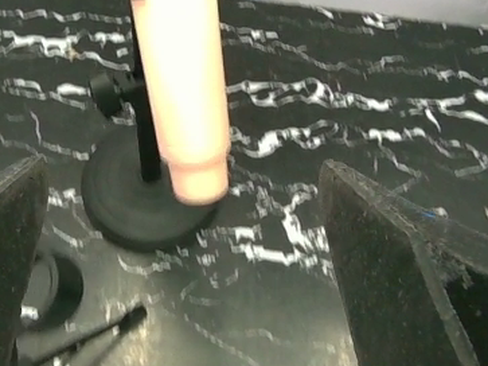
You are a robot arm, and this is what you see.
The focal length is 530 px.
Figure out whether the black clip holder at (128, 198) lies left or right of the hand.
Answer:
left
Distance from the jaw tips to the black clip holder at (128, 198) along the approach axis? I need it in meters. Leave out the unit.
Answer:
0.13
